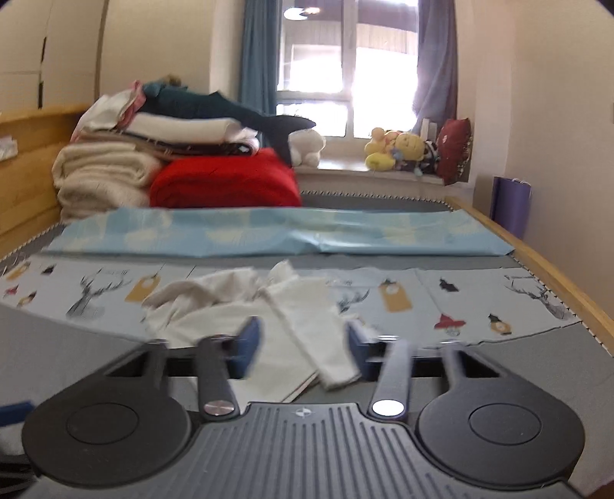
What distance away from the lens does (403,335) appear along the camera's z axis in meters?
0.53

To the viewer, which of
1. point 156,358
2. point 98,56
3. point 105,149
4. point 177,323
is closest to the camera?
point 156,358

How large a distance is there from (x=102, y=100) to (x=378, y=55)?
2.02 metres

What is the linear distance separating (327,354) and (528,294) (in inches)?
24.69

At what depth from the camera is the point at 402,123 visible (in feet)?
6.62

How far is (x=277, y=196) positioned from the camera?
39.66 inches

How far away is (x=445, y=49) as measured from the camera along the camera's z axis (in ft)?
4.94

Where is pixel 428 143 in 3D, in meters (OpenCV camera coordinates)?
(0.729, -0.673, 1.493)

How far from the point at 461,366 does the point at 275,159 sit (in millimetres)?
1168

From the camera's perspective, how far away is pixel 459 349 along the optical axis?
7.9cm

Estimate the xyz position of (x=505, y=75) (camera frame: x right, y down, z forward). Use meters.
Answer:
(1.188, -1.071, 1.124)

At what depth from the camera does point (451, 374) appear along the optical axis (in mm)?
67

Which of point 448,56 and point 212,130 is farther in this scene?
point 448,56

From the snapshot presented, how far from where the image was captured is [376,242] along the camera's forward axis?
91.6 cm

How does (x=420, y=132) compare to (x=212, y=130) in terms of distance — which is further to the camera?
(x=420, y=132)

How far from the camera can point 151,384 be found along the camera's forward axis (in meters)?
0.06

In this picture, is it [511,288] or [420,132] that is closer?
[511,288]

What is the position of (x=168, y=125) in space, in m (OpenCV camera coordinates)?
(-0.562, -0.549, 1.011)

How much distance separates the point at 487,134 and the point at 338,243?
1.22 metres

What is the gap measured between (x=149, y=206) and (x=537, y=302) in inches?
53.61

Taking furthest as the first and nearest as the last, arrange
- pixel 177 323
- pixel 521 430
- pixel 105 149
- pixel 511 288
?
pixel 105 149 > pixel 511 288 > pixel 177 323 > pixel 521 430

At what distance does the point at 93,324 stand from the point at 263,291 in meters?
0.41

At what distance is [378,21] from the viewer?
68.26 inches
